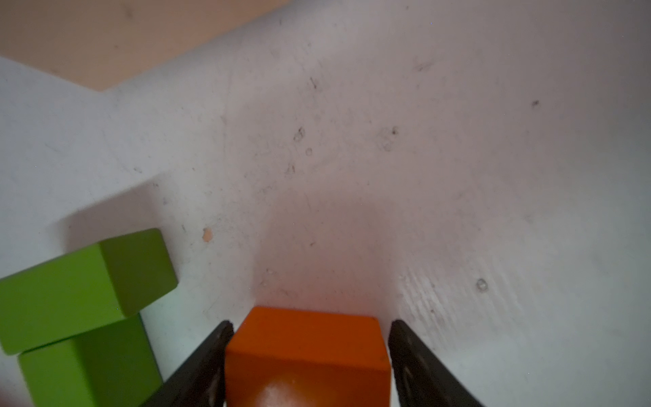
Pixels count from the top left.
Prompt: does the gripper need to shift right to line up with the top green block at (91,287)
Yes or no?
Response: no

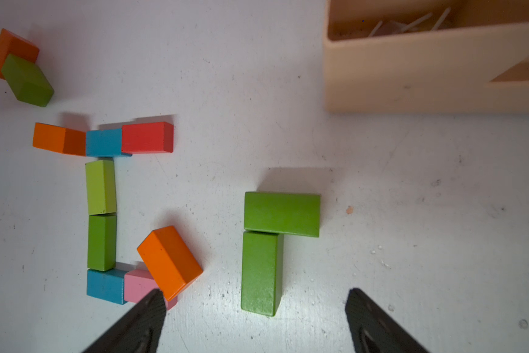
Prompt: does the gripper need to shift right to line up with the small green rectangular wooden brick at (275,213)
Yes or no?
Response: yes

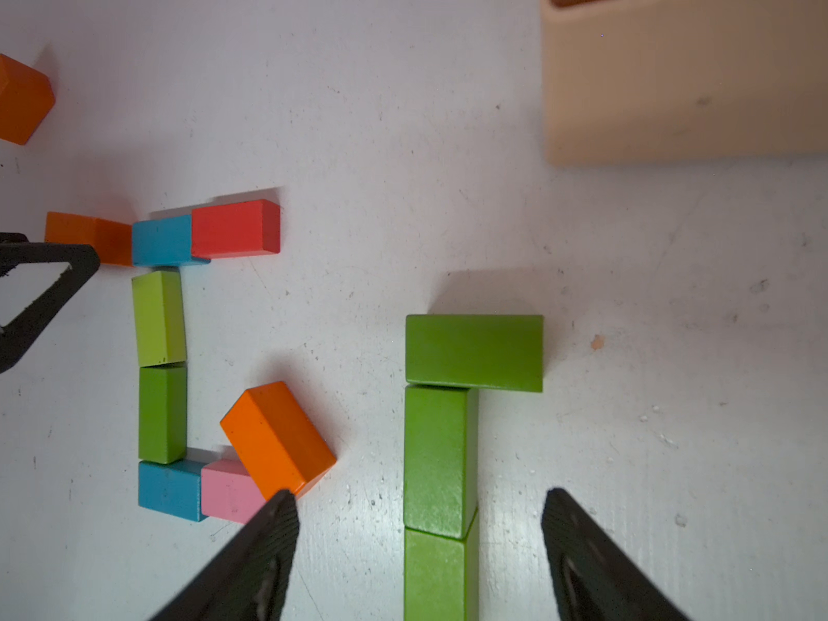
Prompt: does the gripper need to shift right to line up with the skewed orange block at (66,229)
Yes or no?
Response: no

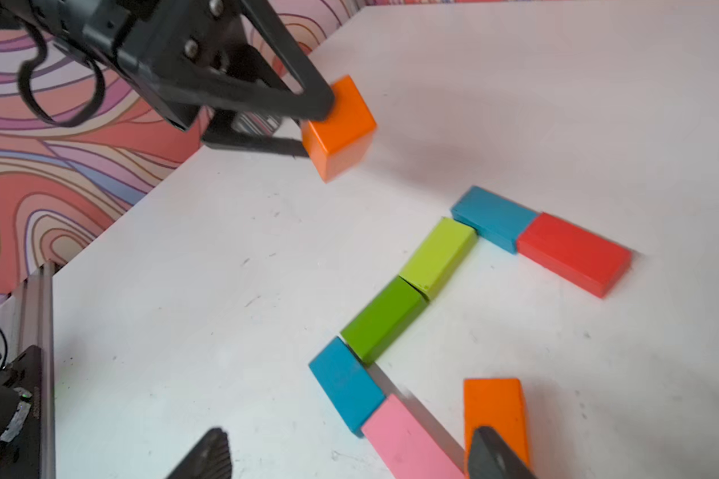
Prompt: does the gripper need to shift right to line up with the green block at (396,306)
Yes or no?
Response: yes

